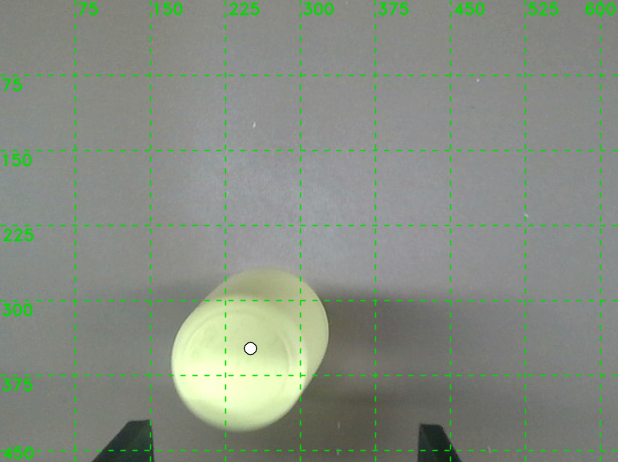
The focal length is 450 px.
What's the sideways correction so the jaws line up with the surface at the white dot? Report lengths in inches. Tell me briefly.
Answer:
0.7 inches to the left, more or less.
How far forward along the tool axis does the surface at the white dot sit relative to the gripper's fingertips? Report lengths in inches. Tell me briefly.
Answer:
Looks like 0.9 inches.
